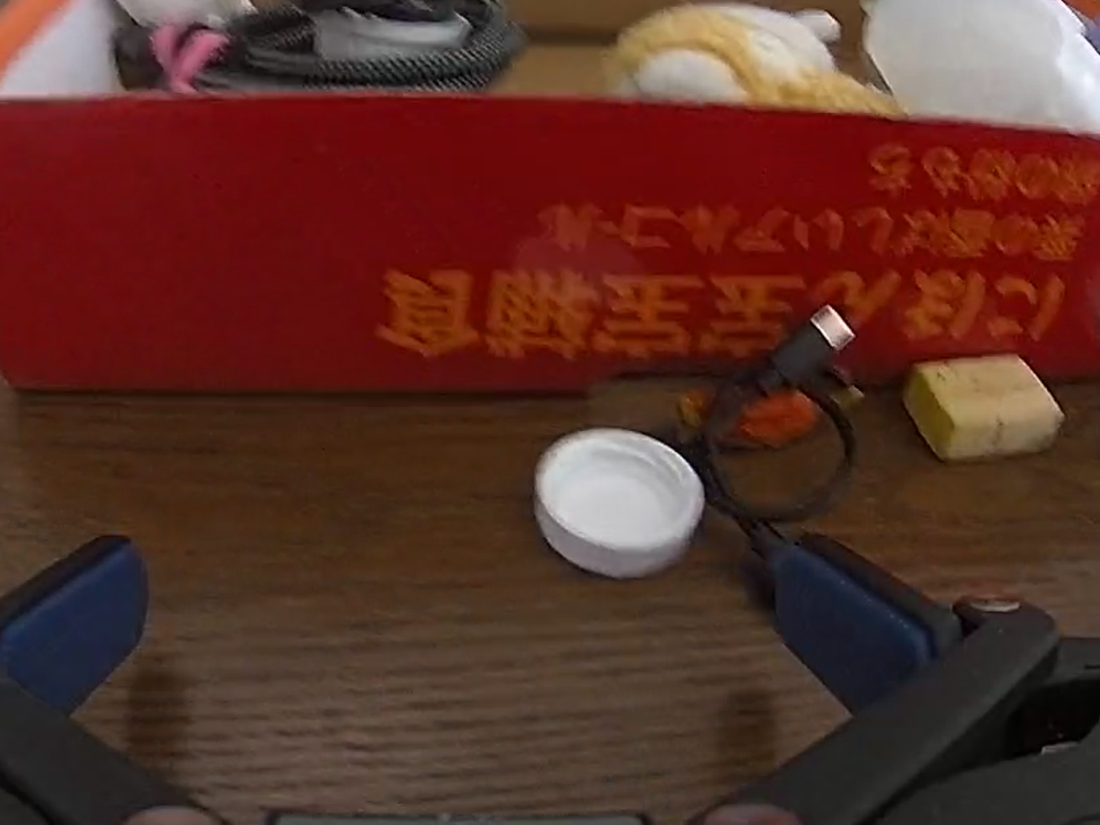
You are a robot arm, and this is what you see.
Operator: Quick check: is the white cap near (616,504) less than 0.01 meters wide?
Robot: No.
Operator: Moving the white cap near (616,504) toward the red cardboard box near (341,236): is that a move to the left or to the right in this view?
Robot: Left.
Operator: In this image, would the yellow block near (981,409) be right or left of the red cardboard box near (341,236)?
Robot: Right.
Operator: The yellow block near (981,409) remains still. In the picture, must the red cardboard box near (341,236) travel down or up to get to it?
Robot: Down.
